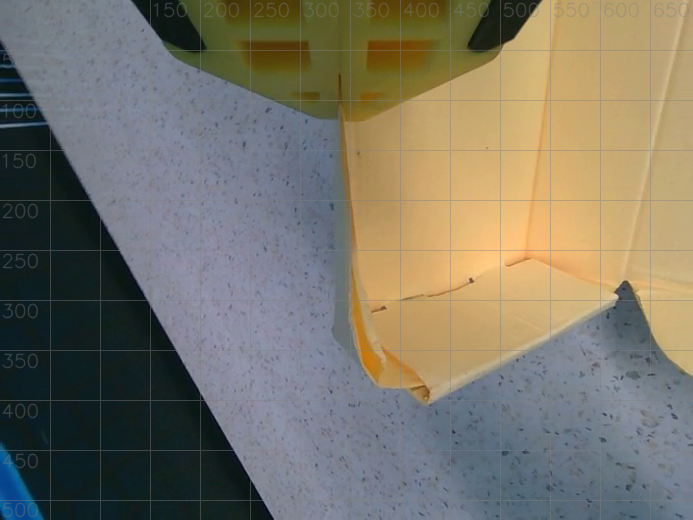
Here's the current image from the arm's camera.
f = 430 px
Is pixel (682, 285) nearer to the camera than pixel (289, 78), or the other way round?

That would be pixel (289, 78).

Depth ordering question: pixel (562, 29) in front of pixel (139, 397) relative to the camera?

Yep.

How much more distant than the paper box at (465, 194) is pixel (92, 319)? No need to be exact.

Estimated 0.25 m.

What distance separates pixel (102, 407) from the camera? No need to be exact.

Maybe 0.37 m.

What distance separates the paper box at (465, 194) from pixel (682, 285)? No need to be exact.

Estimated: 0.09 m.

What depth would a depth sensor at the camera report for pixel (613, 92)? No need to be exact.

Looks like 0.14 m.

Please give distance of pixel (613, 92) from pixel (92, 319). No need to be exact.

They're about 0.43 m apart.

